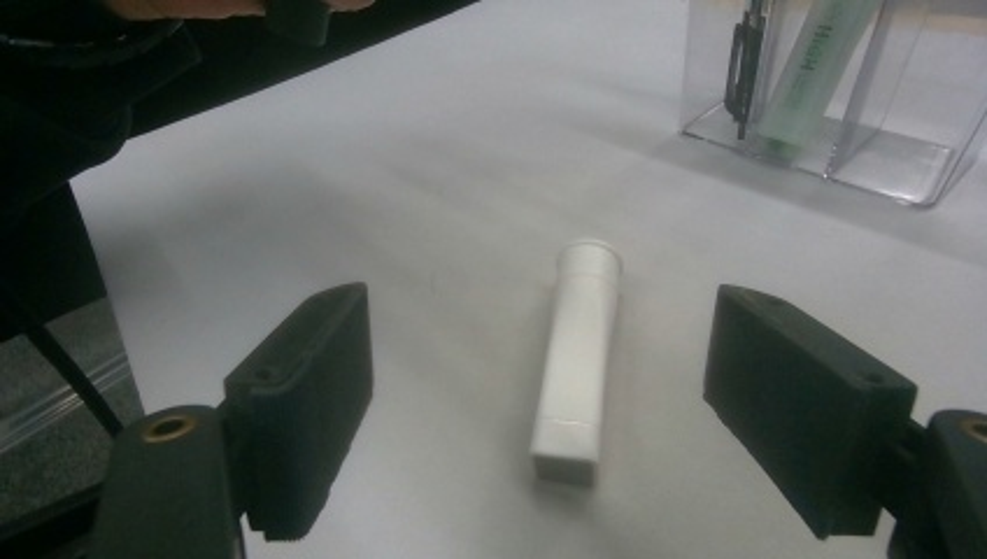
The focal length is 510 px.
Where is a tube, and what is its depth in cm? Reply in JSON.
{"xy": [576, 359], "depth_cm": 16.2}
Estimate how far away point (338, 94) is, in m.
0.407
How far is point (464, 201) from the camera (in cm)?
27.3
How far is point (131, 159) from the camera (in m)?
0.375
